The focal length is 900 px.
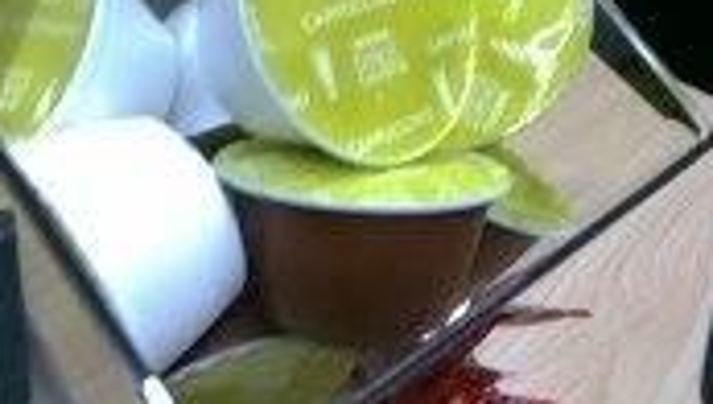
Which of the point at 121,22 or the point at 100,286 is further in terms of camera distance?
the point at 121,22

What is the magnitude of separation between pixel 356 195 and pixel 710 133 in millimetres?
87

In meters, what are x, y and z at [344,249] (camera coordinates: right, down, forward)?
(-0.002, 0.008, 0.142)

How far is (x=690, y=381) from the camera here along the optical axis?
1.306ft

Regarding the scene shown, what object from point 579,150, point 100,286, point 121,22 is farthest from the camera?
point 579,150

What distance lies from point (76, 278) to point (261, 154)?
0.043 meters

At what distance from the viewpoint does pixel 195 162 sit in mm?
144

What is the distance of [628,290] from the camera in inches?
17.17

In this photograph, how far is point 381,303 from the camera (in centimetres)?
14.7

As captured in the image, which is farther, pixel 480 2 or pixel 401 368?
pixel 480 2

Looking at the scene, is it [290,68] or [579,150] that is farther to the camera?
[579,150]

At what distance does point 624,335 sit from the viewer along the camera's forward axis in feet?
1.363

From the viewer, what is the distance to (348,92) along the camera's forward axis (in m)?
0.152

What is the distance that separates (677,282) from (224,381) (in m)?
0.333

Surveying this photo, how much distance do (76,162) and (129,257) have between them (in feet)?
0.055

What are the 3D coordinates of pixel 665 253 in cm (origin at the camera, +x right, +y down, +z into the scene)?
(15.2, 2.6, 45.7)

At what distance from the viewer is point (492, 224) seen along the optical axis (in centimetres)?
16.3

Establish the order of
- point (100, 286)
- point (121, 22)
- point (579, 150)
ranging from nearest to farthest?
point (100, 286) < point (121, 22) < point (579, 150)

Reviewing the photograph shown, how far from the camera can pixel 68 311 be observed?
0.435ft

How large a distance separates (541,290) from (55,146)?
329mm

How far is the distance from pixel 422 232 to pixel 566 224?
36 millimetres

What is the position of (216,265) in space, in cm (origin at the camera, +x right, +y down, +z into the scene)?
(-2.3, 1.1, 14.6)

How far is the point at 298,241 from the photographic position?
14.4 centimetres
